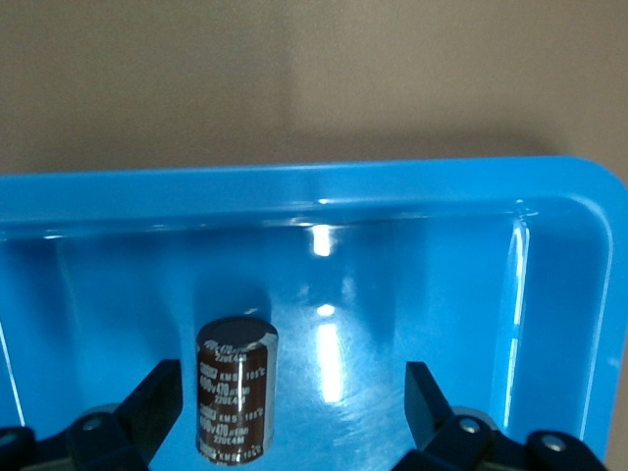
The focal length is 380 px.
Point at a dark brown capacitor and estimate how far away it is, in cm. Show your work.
Pixel: (235, 388)
Edge pixels: (198, 390), (274, 391)
Size in pixels = sqrt((274 - 198)**2 + (391 - 390)**2) = 76 px
Real size ~ 2.7 cm
Distance = focal length * real size / size in pixels = 380 * 2.7 / 76 = 13.5 cm
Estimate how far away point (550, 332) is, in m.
0.16
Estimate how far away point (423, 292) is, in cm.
16.3
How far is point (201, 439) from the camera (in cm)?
13.8
